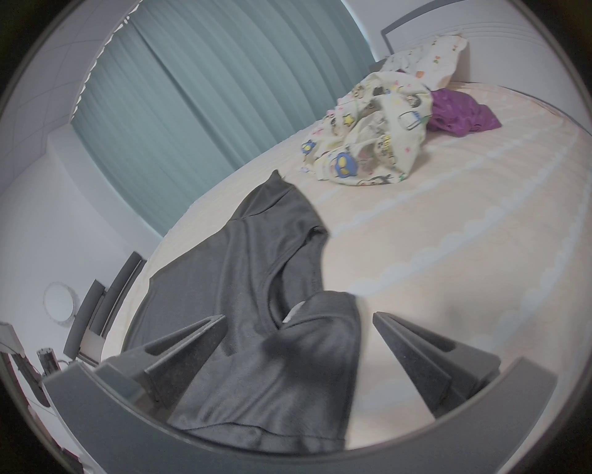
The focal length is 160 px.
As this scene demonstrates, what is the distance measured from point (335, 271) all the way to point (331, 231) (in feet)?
0.170

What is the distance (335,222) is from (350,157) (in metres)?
0.092

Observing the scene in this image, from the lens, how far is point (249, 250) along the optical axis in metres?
0.227

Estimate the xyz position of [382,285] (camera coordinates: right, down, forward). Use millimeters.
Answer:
(67, 37, 112)

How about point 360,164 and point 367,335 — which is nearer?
point 367,335

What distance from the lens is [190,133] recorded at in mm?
1209

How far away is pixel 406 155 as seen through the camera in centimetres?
15.2

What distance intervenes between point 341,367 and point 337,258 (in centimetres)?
9.3

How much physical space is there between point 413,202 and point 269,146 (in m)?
1.496

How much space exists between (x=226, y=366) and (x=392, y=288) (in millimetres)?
158

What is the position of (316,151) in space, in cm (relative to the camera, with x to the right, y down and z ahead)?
(3.9, -16.1, 28.0)

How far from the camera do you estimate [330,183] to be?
9.88 inches

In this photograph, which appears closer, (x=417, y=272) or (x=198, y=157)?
(x=417, y=272)

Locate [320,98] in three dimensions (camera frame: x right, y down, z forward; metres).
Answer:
(0.208, -1.174, 1.097)

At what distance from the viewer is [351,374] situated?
0.077m

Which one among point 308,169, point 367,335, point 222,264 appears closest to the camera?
point 367,335

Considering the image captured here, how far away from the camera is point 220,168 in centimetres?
146.9

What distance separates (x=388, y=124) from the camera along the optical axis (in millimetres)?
148

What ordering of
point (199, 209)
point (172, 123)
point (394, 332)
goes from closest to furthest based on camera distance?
point (394, 332) < point (199, 209) < point (172, 123)

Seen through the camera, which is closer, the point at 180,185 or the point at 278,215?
the point at 278,215

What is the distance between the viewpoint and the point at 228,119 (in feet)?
3.820

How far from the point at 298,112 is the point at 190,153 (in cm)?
113.7

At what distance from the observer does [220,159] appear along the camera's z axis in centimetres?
140.6
